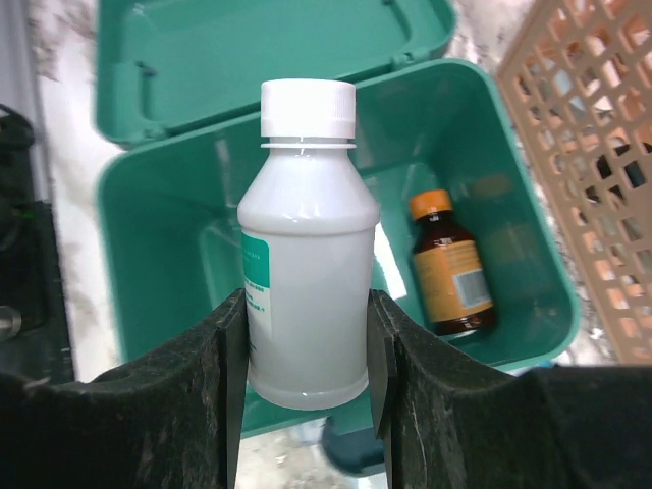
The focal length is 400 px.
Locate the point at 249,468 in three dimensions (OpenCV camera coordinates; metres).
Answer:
(-0.059, 0.165, 0.296)

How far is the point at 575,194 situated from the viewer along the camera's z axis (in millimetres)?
286

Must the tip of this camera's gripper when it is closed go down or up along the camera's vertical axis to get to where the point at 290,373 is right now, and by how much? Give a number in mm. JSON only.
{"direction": "down", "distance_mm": 20}

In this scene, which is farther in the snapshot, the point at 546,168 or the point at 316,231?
the point at 546,168

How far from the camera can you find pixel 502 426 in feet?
0.148

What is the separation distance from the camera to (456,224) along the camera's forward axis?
0.276m

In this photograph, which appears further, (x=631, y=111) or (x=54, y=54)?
(x=54, y=54)

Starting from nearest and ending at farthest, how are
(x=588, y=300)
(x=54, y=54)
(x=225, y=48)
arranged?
1. (x=225, y=48)
2. (x=588, y=300)
3. (x=54, y=54)

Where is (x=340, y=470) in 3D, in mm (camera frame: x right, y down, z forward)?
(6, 108, 192)

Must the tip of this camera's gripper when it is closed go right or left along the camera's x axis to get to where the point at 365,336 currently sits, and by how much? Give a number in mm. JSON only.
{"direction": "right", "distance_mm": 19}

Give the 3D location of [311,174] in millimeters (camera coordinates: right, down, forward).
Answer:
(-5, -20, 113)

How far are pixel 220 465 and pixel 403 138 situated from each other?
0.765 feet

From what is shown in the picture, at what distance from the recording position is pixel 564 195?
0.292 metres

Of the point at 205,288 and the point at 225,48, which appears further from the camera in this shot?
the point at 205,288

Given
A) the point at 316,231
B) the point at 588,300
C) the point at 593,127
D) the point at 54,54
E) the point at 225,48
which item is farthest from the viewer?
the point at 54,54

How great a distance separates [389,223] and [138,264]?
182 mm

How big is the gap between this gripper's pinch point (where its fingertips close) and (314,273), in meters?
0.037

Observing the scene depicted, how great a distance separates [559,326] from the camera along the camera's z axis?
0.608 feet

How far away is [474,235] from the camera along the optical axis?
274mm

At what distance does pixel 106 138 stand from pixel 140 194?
0.035 metres

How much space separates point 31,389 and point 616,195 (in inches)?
11.54

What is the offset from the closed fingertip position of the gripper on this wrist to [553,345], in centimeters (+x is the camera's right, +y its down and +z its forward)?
(10.8, 2.6, 2.9)

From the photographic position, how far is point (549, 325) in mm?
194

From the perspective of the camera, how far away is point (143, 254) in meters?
0.236

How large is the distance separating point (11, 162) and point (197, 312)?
0.770ft

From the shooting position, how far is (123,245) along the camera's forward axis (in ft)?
0.718

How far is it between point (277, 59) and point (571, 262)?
0.256 metres
